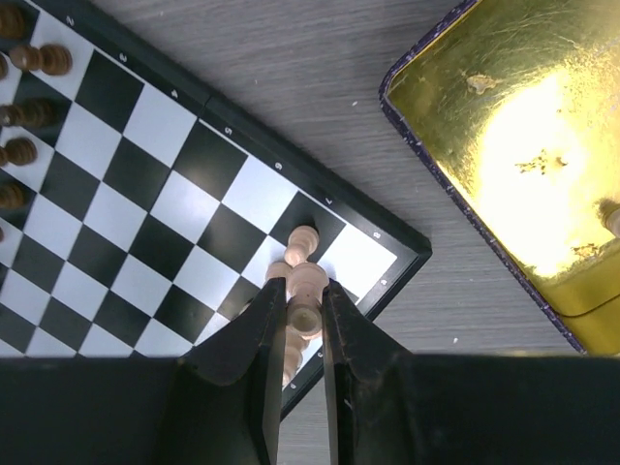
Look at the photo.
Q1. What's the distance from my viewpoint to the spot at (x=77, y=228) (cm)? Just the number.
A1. 25.3

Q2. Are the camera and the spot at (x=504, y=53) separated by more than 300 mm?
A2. No.

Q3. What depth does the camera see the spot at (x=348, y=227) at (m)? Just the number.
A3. 0.225

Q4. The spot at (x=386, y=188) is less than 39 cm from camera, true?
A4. Yes.

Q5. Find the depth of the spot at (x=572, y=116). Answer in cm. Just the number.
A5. 20.0

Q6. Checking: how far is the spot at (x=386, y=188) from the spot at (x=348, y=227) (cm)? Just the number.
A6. 3.1

